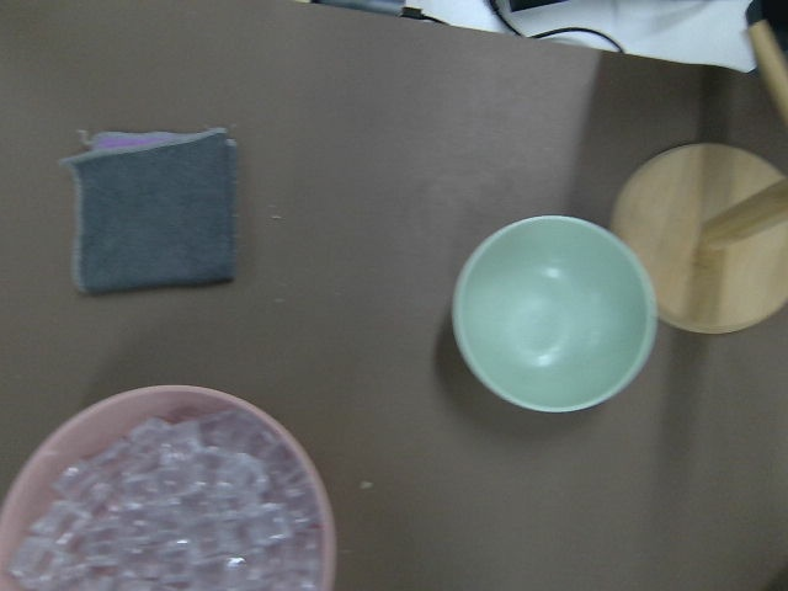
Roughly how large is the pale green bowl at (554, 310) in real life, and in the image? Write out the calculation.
Physical size: about 13.7 cm
Opposite edges: (453, 313), (655, 313)
Size in pixels = 655 - 453 = 202 px
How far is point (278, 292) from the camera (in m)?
0.450
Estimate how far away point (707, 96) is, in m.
0.472
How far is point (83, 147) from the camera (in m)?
0.473
